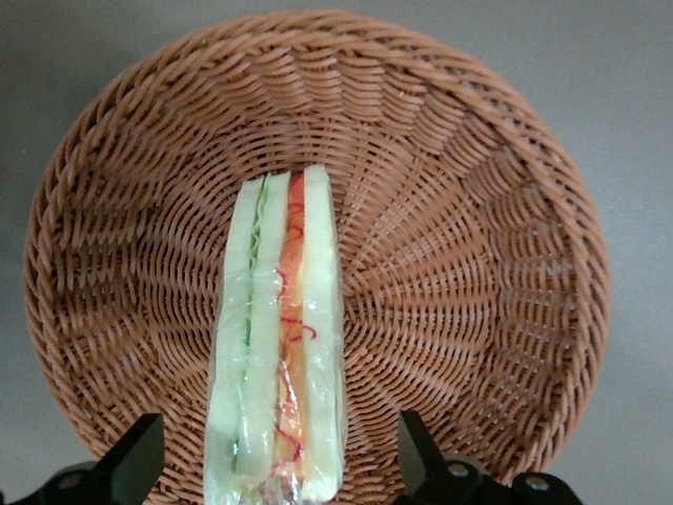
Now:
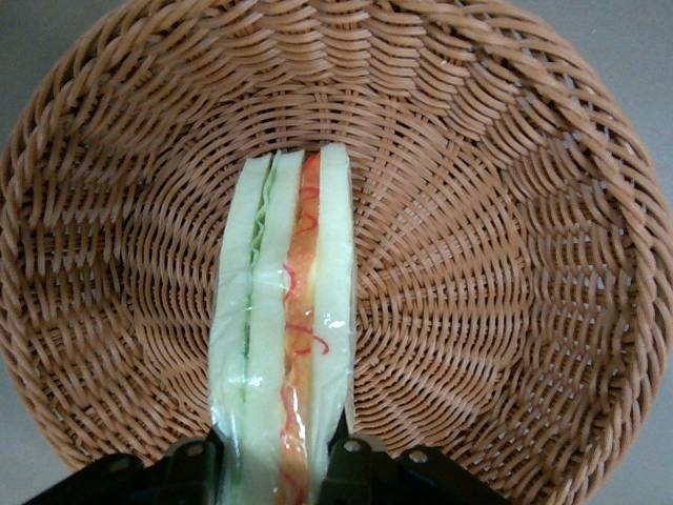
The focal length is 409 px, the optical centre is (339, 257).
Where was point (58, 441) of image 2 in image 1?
[89, 436]
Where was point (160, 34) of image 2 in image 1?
[167, 84]
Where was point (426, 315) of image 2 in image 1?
[405, 307]
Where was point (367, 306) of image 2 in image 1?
[353, 303]
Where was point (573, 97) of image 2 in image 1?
[507, 118]
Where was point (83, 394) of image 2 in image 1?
[108, 394]
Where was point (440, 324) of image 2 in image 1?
[418, 315]
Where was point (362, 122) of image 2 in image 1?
[339, 145]
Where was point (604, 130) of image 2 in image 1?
[535, 144]
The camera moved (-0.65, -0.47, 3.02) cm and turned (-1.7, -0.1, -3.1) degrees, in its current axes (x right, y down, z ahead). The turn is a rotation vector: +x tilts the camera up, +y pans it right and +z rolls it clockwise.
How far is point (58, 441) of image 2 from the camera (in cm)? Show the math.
Match in image 1: (89, 436)
Lens distortion: small
With the camera's turn undone = (89, 436) rotated by (1.7, 0.1, 3.1) degrees = (84, 408)
Shift in y = 408 - 441 = -33 px
Pixels from centre = 408 - 257 = 151 px
Depth = (focal length * move down - pixels from centre * move ahead) / shift = (409 * (-0.47) - 151 * 3.02) / (-33) = (-192.23 - 456.02) / (-33) = -648.25 / (-33) = 19.6 cm
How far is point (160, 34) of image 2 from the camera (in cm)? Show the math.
Match in image 1: (167, 84)
Lens distortion: small
With the camera's turn undone = (167, 84) rotated by (1.7, 0.1, 3.1) degrees = (176, 60)
Shift in y = 60 - 34 = 26 px
Pixels from centre = 60 - 257 = -197 px
Depth = (focal length * move down - pixels from centre * move ahead) / shift = (409 * (-0.47) - (-197) * 3.02) / 26 = (-192.23 - (-594.94)) / 26 = 402.71 / 26 = 15.5 cm
